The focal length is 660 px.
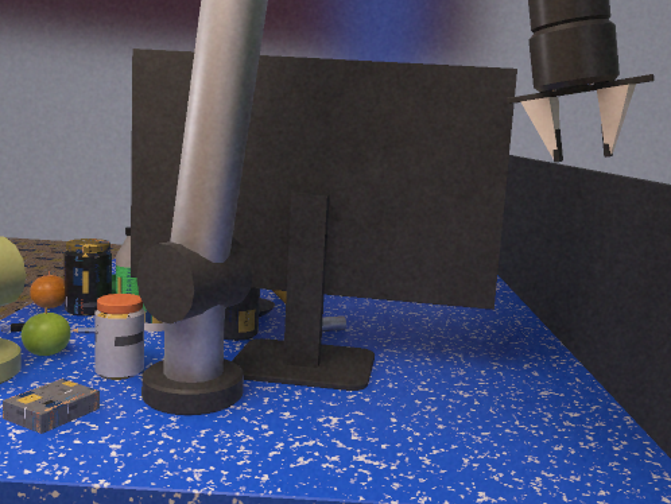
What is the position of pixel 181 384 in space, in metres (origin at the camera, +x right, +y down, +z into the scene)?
(-0.204, 0.175, 0.885)

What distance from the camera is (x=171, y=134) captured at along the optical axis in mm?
1032

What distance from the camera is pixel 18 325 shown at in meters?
1.158

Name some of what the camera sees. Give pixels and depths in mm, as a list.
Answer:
- jar [86, 275]: 1249 mm
- monitor [341, 190]: 1010 mm
- box [50, 406]: 824 mm

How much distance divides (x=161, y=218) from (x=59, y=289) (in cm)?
36.1

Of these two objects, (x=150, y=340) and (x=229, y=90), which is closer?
(x=229, y=90)

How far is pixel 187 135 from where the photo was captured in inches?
32.67

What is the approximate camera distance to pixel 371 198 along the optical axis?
3.299 ft

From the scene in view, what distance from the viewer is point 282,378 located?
3.257 ft

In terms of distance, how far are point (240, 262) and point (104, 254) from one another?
1.550 ft

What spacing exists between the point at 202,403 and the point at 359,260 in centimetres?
31.8

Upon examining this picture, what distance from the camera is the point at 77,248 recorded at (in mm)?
1241

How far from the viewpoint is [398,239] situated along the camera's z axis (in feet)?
3.316

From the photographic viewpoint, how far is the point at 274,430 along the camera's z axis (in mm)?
845

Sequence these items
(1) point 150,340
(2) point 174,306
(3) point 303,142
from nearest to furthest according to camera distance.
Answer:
(2) point 174,306 → (3) point 303,142 → (1) point 150,340

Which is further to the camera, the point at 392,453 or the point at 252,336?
the point at 252,336

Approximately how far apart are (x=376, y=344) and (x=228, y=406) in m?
0.372

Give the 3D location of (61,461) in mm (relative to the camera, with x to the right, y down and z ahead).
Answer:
(-303, 231, 748)
